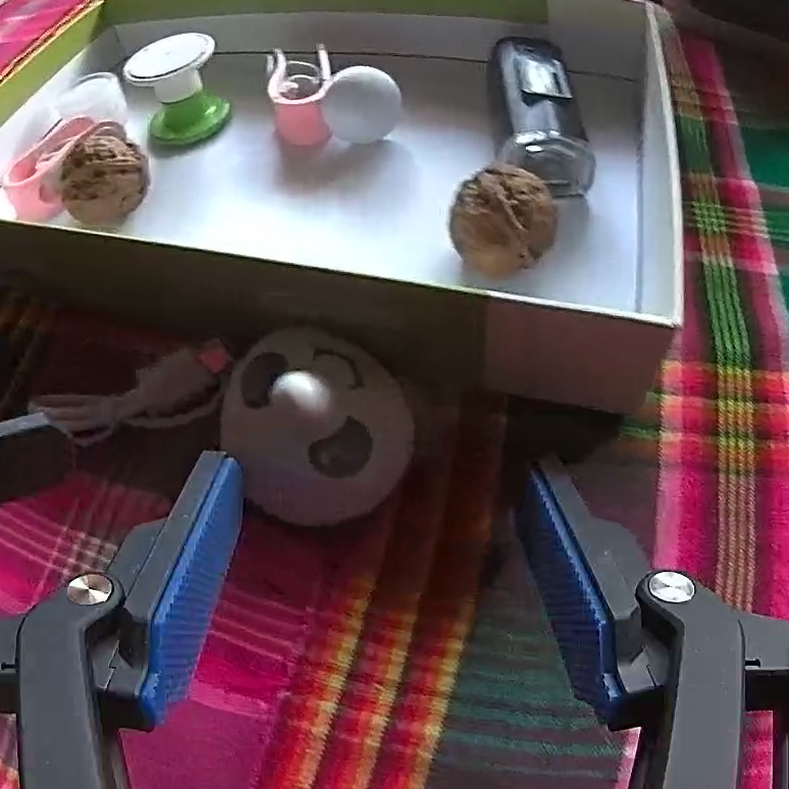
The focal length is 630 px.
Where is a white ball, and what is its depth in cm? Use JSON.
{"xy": [363, 105], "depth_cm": 19.1}
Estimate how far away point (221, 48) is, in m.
0.256
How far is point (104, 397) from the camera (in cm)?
14.9
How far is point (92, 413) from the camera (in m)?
0.146
